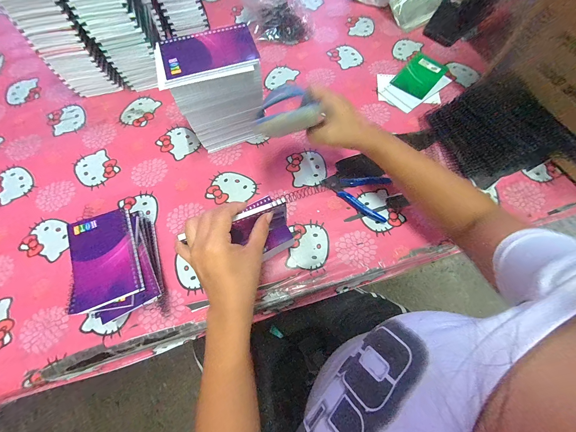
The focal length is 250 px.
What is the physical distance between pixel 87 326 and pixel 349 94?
637 millimetres

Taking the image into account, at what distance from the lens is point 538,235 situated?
0.24 meters

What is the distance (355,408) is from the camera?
19.7 cm

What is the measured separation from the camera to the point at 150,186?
462 mm

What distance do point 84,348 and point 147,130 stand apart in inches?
15.83

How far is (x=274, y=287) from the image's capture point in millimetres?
385

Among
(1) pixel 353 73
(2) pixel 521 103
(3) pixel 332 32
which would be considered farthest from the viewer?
(3) pixel 332 32

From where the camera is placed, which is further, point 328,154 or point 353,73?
point 353,73

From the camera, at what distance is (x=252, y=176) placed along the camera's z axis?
1.540 ft

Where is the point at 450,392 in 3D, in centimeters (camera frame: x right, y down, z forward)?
(10.5, 11.5, 16.1)

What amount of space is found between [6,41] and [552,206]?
1.26m

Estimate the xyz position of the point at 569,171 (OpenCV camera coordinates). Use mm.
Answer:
(503, -79, 442)

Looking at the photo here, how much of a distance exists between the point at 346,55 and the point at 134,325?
69.9cm

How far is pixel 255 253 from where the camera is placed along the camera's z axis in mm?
276

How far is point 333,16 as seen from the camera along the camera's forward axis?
666 millimetres

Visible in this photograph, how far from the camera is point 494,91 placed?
454 millimetres

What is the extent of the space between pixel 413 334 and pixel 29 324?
522 mm

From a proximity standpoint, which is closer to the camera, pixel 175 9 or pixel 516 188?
pixel 516 188

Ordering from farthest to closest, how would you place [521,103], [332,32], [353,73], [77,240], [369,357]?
[332,32] → [353,73] → [521,103] → [77,240] → [369,357]

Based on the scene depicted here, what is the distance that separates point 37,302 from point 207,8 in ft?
2.63

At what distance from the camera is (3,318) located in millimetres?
376

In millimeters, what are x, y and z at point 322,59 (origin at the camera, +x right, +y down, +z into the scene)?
(83, -377, 595)
